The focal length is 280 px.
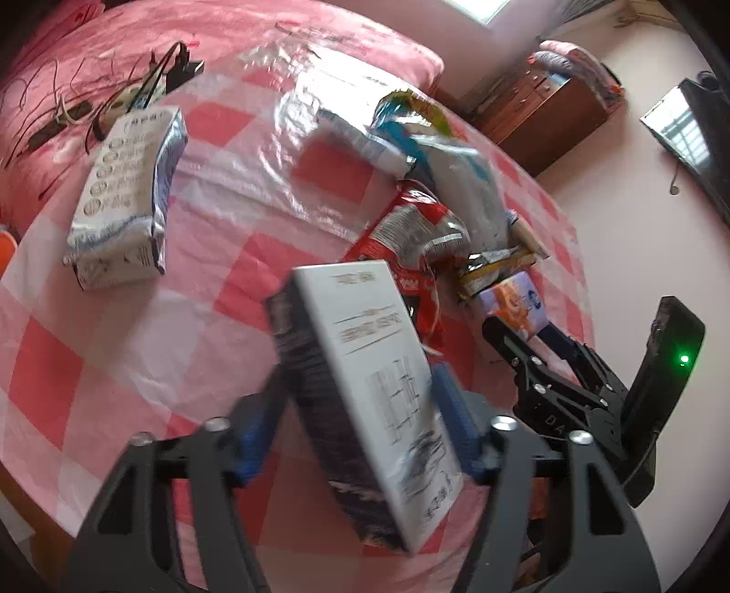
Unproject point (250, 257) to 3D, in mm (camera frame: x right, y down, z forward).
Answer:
(-61, -23, 146)

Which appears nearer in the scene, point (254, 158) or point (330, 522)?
point (330, 522)

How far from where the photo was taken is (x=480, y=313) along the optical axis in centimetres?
18.0

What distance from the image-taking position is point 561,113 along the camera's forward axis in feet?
3.012

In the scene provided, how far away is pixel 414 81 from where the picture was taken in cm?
65.7

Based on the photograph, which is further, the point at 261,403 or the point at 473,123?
the point at 473,123

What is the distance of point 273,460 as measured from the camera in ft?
0.370

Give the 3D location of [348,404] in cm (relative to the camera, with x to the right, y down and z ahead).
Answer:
(-0.4, 3.5, 8.7)

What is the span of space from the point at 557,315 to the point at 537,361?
0.182m

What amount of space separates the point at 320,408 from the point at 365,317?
1.49 inches

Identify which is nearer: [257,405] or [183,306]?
[257,405]

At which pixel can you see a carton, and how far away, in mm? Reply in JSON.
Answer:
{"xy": [365, 388], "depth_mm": 93}

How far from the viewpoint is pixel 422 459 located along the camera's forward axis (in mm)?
97

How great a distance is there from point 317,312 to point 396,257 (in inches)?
3.16

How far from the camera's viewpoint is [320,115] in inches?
7.16

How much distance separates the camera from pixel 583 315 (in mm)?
310

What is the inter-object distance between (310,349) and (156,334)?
0.084m

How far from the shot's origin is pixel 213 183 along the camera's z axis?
0.498 feet
